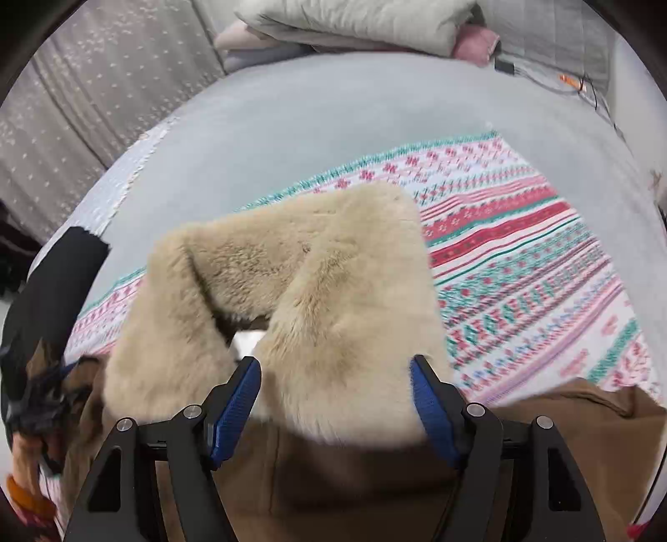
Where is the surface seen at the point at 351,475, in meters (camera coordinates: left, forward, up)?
(-0.009, 0.108, -0.094)

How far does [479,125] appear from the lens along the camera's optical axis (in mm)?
281

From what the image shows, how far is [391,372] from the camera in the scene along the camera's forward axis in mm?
110

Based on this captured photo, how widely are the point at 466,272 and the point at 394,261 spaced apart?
0.093 metres

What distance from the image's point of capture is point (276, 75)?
2.031 feet

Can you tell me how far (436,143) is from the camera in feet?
0.889

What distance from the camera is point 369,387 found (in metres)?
0.110

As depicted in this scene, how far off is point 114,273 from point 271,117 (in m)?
0.401

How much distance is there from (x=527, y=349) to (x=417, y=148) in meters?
0.254

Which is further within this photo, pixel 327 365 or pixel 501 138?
pixel 501 138

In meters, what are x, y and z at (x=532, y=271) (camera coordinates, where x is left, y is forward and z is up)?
(-0.172, 0.175, 0.017)

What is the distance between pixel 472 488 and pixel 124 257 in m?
0.473

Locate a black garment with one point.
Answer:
[45,292]

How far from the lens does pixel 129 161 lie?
62.2 cm

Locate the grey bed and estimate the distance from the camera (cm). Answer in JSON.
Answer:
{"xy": [333, 133], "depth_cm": 32.4}

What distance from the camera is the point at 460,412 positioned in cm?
7.2

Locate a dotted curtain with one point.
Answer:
(96,91)

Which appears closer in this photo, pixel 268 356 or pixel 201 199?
pixel 268 356

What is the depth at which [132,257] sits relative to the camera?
0.307 meters

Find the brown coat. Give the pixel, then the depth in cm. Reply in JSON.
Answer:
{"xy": [345, 491], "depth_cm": 10.6}

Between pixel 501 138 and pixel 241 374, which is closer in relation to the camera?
pixel 241 374
